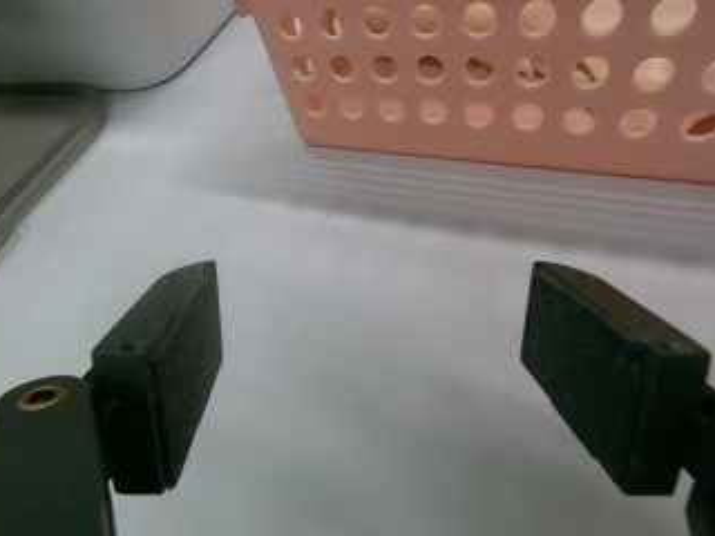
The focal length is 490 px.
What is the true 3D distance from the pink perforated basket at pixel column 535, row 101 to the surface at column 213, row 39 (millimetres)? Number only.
211
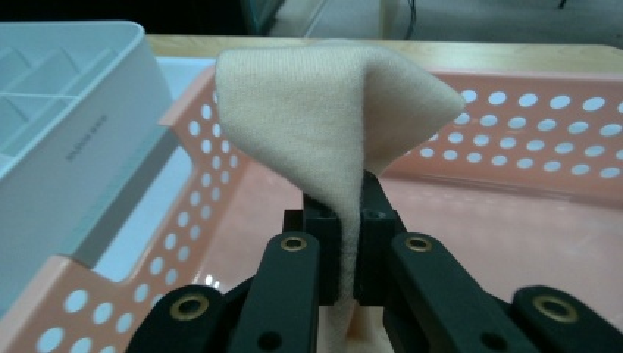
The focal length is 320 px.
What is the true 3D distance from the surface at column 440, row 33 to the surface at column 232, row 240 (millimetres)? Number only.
1702
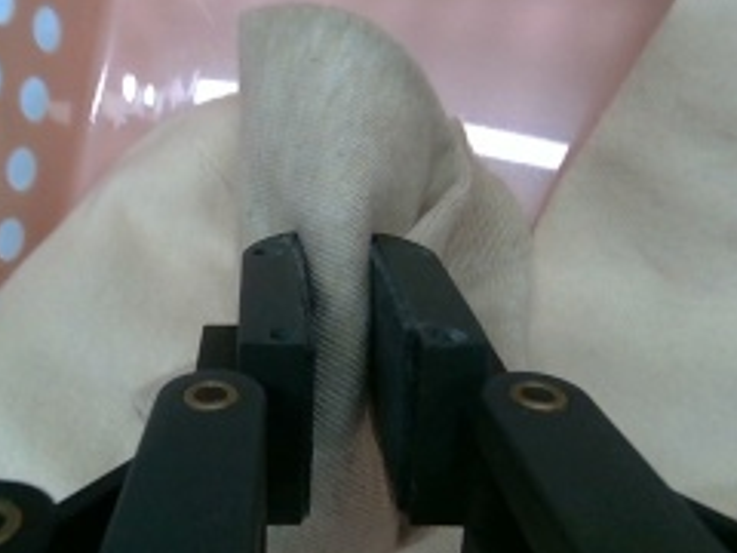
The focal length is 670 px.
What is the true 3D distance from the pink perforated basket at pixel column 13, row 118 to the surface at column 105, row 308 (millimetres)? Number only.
52
